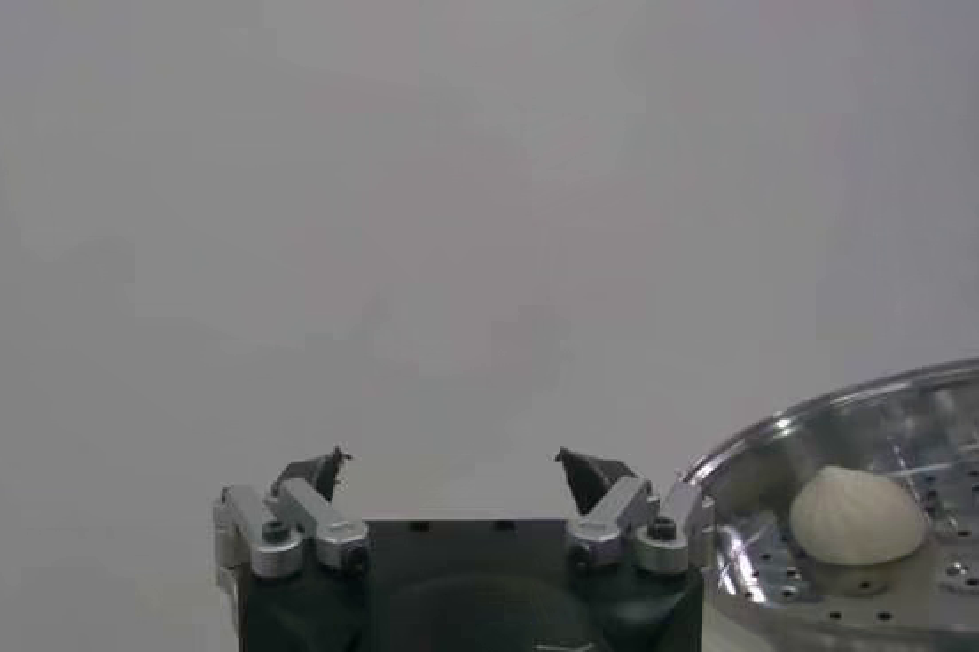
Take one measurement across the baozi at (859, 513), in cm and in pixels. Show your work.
Real span ≈ 6.4 cm
Edge pixels: (852, 566), (866, 471)
Span in the image = √((866 - 852)² + (566 - 471)²) = 96 px
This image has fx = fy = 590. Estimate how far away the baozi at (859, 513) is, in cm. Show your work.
Depth = focal length × real span / span in the image = 590 × 6.4 / 96 = 39.3 cm
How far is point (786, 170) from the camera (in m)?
0.588
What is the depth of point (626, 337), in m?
0.578
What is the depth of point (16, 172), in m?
0.526
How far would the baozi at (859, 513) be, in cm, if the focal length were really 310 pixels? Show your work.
Depth = focal length × real span / span in the image = 310 × 6.4 / 96 = 20.7 cm
